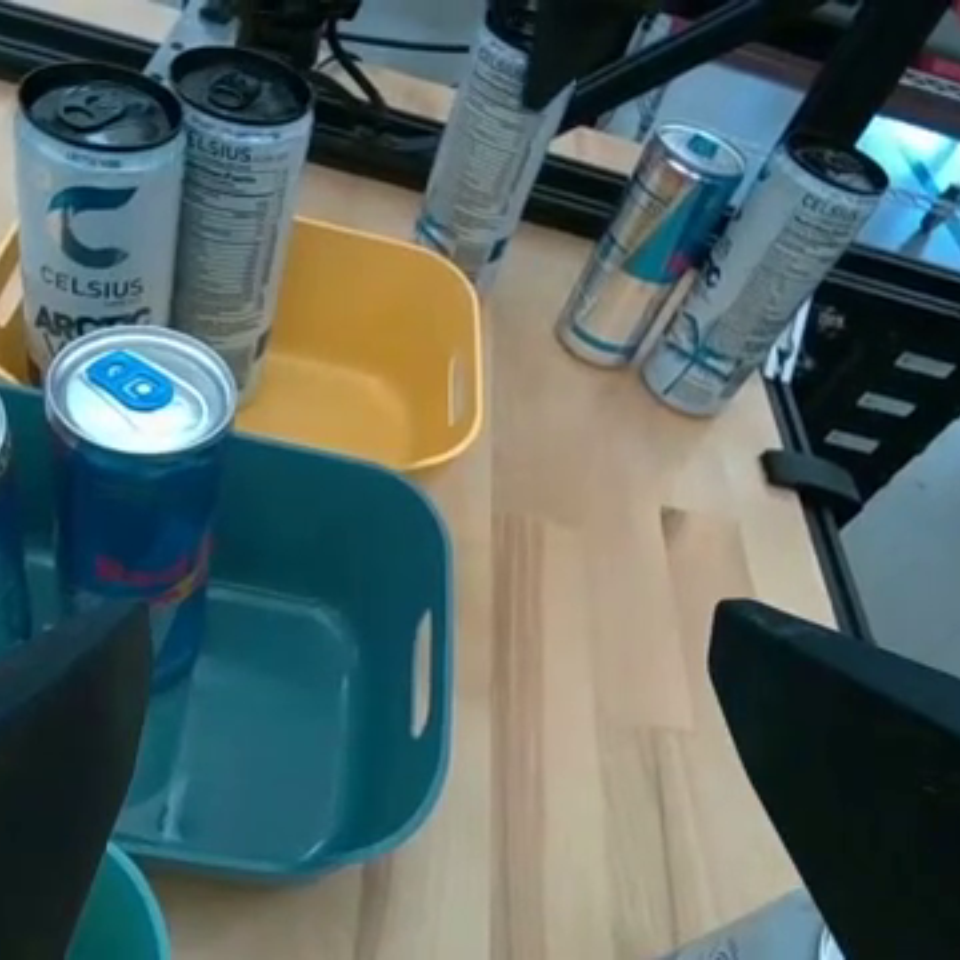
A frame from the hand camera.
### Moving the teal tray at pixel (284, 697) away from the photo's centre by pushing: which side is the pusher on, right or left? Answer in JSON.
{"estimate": "right"}

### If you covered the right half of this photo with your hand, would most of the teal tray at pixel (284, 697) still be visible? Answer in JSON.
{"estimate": "yes"}

